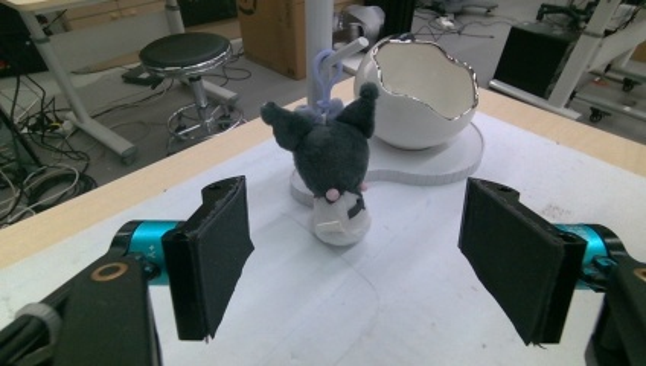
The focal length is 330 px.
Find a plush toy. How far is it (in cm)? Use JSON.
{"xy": [323, 139], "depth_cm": 24.8}
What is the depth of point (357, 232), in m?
0.27
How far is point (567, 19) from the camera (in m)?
2.85
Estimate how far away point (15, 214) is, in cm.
114.0
